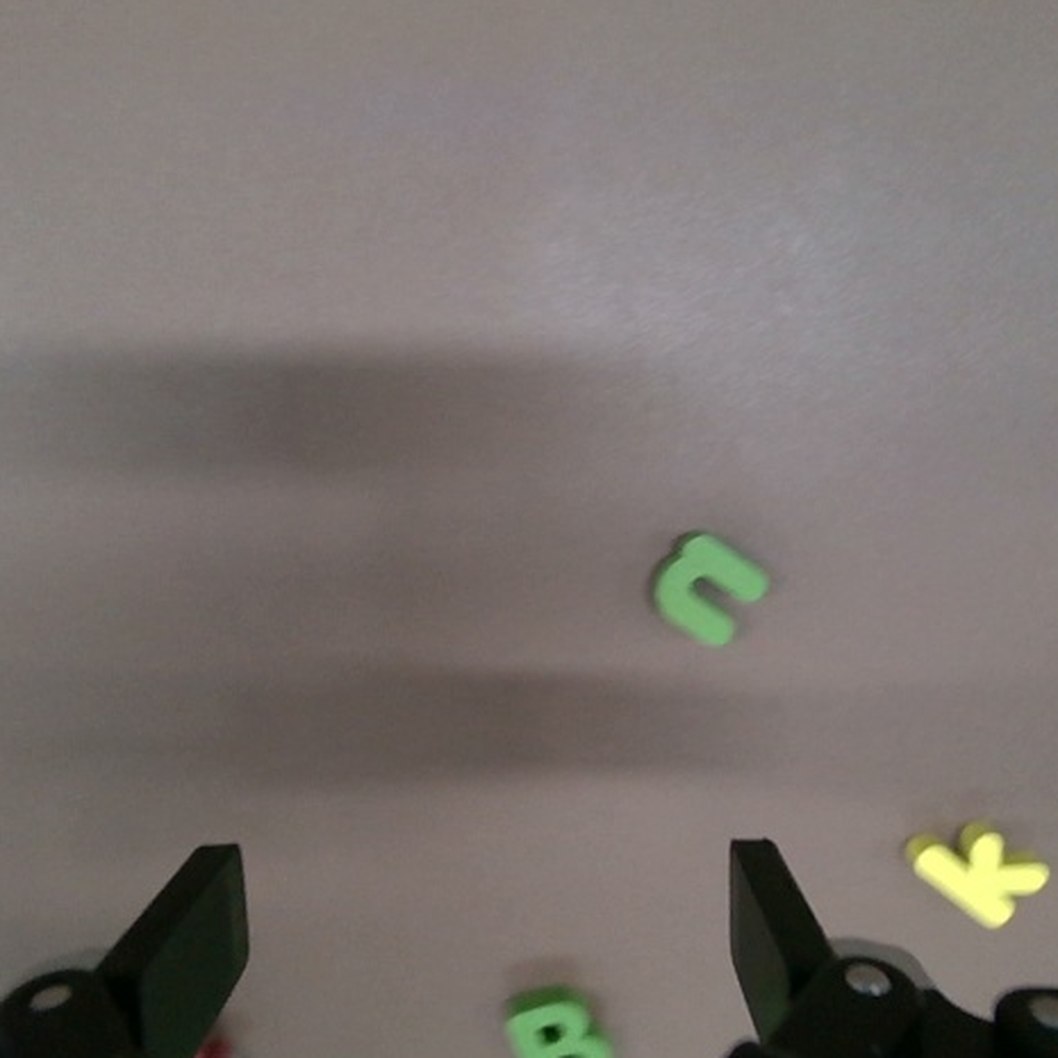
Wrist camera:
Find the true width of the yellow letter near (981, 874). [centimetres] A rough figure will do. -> Probably around 3cm.
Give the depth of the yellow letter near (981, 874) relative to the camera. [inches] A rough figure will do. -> It's about 9in away.
